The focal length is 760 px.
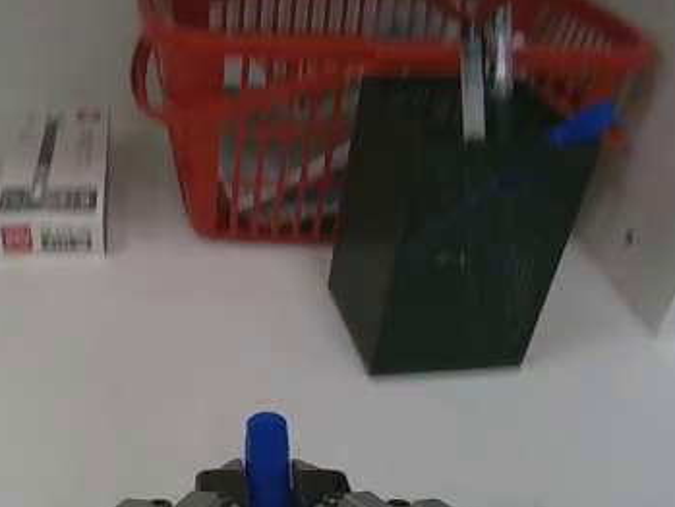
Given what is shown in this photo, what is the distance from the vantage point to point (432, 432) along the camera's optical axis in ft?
1.01

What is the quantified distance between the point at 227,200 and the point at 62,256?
0.09 metres

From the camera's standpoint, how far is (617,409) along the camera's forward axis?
13.23 inches

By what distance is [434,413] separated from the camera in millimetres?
318

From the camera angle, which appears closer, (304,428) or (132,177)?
(304,428)

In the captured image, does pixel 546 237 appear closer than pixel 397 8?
Yes

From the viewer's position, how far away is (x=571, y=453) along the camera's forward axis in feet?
1.01

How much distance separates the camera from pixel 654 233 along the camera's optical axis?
0.39 meters

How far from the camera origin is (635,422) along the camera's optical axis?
0.33 m

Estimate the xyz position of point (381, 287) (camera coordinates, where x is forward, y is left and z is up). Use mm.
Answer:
(313, -17, -14)

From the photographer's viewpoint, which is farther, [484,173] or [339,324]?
[339,324]

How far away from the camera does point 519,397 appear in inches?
13.12

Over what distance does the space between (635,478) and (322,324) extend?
5.66 inches

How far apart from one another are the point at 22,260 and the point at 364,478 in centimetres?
20.7

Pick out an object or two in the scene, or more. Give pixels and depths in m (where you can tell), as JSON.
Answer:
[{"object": "black angular pen holder", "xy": [457, 221], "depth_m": 0.296}, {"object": "blue-capped white marker", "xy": [264, 473]}, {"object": "red wire basket", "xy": [296, 57]}]

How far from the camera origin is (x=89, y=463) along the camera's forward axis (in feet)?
0.87

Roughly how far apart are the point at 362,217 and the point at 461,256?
48 millimetres

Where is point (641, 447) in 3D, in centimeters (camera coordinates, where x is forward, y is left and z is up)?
(31.8, -12.1, -7.9)
